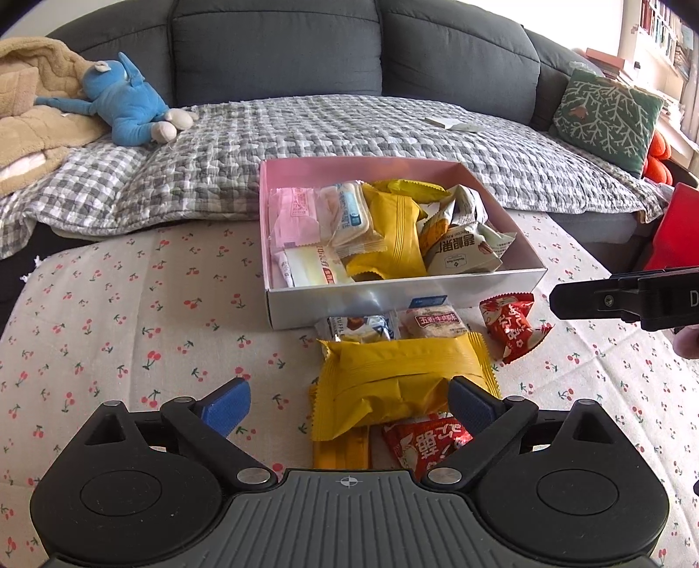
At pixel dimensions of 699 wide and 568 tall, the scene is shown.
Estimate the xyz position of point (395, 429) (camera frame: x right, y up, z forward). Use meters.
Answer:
(0.027, -0.077, 0.185)

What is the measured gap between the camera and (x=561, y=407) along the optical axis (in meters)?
0.210

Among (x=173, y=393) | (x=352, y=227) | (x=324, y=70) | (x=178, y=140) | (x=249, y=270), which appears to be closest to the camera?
(x=173, y=393)

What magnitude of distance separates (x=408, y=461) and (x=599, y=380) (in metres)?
0.207

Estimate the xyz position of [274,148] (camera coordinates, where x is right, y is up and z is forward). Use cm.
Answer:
(-10.0, 20.1, 38.7)

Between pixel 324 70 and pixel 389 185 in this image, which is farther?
pixel 324 70

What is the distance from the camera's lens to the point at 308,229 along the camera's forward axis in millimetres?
283

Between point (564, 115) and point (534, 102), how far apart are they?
119 mm

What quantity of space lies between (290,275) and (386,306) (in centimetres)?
8.0

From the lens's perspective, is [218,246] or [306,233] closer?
[306,233]

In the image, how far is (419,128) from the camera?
478mm

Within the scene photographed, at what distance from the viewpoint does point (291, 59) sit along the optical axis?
2.113 ft

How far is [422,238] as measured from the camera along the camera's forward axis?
0.978ft

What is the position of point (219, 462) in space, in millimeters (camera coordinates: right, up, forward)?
(-29, -36, 62)

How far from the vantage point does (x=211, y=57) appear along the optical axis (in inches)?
22.89

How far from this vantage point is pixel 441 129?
0.490 m

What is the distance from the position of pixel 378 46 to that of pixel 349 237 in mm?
818

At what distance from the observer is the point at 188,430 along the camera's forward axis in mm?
72

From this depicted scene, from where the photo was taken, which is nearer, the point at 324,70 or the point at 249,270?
the point at 249,270

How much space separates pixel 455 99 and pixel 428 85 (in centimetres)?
9.5

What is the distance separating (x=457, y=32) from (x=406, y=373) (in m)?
1.042

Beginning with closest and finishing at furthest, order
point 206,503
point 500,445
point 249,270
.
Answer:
point 206,503 → point 500,445 → point 249,270

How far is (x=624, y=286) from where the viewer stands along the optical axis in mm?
105
